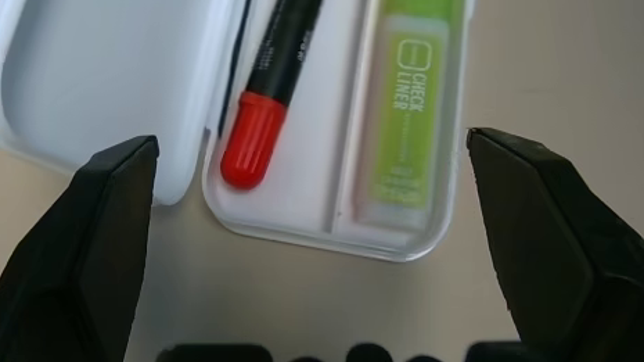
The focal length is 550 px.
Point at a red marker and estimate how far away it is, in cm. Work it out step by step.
Location: (280, 61)
Edges: (265, 35), (306, 49)
Size in pixels = √((306 - 265)² + (49 - 35)²) = 43 px
Real size ≈ 1.6 cm
Distance = focal length × real size / size in pixels = 550 × 1.6 / 43 = 20.5 cm
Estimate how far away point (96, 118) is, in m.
0.155
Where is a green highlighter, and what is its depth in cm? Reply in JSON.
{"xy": [418, 81], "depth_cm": 20.0}
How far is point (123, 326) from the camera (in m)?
0.097
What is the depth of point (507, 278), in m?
0.102
